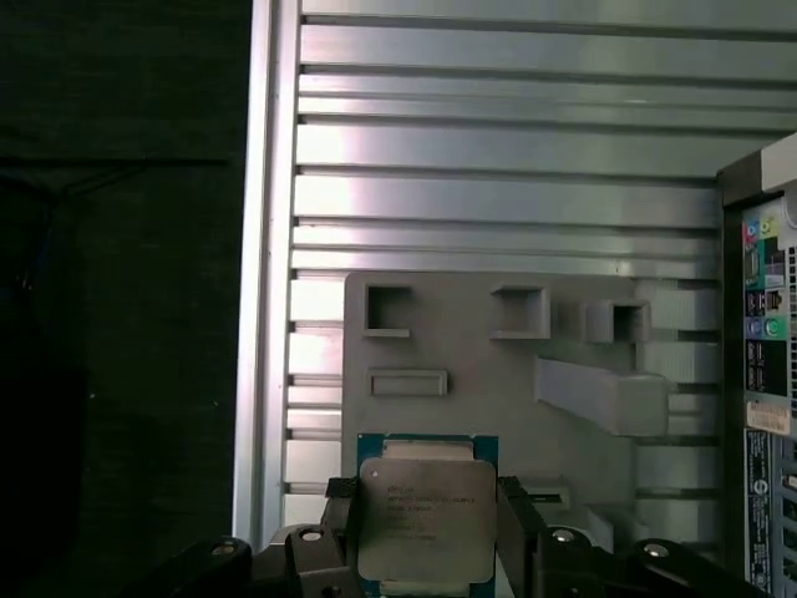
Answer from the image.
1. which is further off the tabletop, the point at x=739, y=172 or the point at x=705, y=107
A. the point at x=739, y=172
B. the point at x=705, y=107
A
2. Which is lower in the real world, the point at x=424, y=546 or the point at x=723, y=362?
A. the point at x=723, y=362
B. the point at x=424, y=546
A
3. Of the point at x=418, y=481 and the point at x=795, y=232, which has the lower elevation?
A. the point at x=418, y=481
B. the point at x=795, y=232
B
